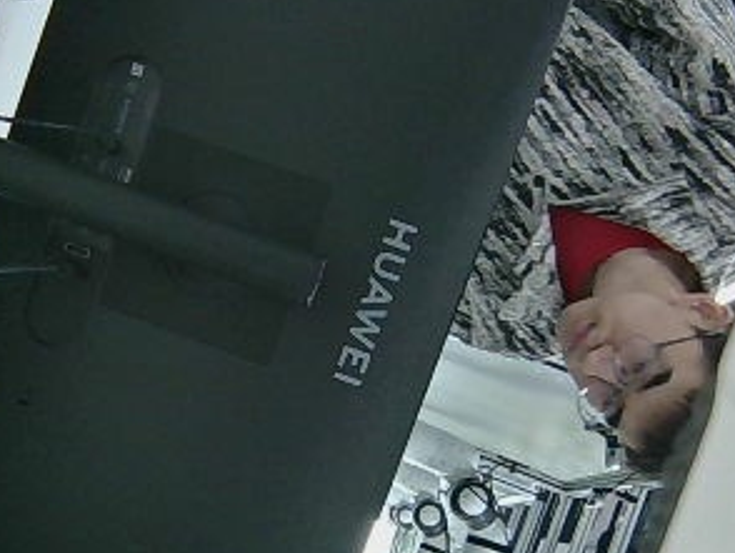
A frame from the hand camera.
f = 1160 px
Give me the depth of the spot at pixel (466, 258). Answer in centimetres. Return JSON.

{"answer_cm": 72.7}

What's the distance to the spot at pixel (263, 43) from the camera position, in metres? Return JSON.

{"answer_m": 0.745}

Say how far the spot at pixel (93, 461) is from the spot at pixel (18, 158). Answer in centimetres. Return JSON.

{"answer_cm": 20.5}

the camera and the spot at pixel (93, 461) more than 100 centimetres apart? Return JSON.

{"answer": false}

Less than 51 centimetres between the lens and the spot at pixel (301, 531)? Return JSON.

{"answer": false}

